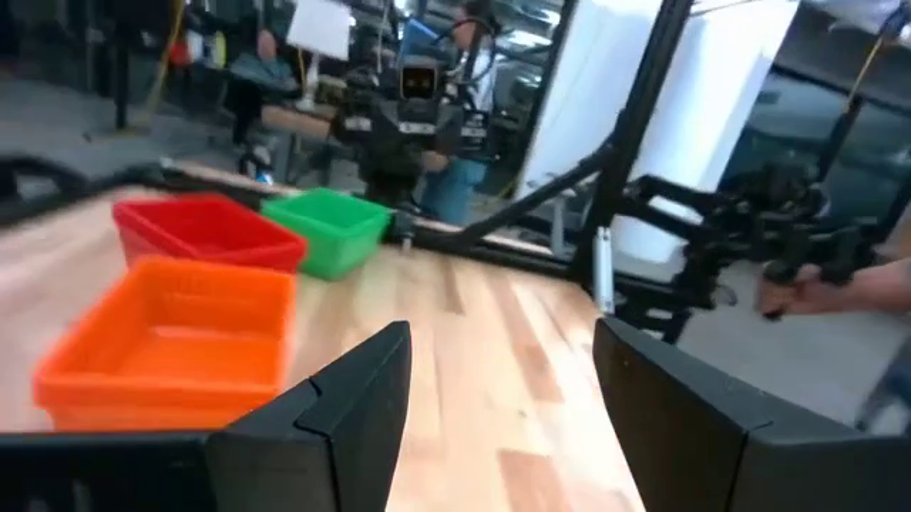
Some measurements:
**In your own frame, how far and which ways do you need to move to touch the orange basket seen at (168,363), in meters?**
Left: 0.228 m / down: 0.133 m / forward: 0.198 m.

